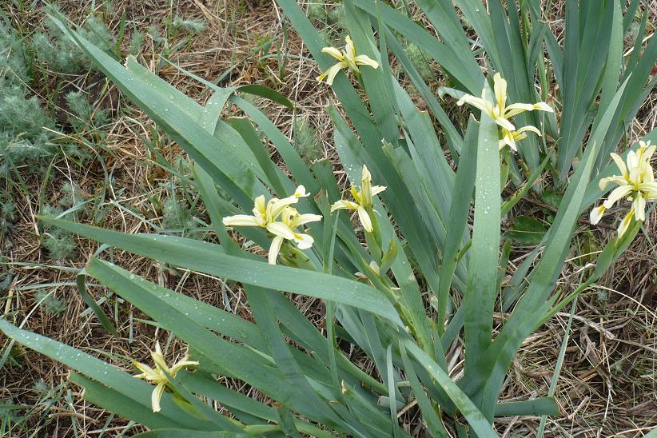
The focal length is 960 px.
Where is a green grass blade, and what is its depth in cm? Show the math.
Location: (236, 268)
Edge pixels: (40, 219), (395, 312)
Size in pixels = √((395 − 40)² + (312 − 219)²) = 367 px
Real size ≈ 21.8 cm
Depth = focal length × real size / size in pixels = 960 × 21.8 / 367 = 57.0 cm
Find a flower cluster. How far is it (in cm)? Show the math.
Location: (635, 187)
Edge pixels: (591, 224), (655, 149)
Size in pixels = √((655 − 591)² + (224 − 149)²) = 99 px
Real size ≈ 6.1 cm
Depth = focal length × real size / size in pixels = 960 × 6.1 / 99 = 59.2 cm
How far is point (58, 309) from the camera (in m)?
0.86
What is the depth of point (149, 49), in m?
1.01
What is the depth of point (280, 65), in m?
0.97
